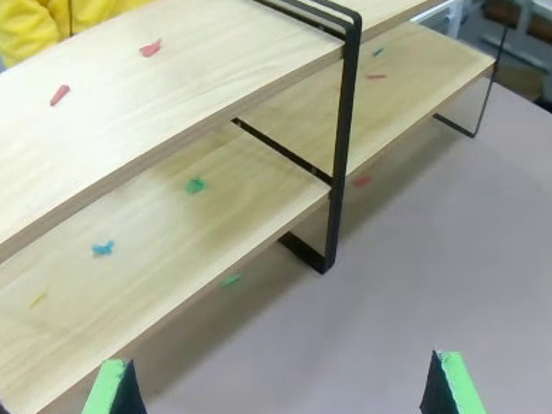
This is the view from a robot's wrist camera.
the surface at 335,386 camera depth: 24 in.
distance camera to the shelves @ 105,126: 15 in.
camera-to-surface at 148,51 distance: 19 in.
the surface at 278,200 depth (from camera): 24 in.
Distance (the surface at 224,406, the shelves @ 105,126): 14 in.
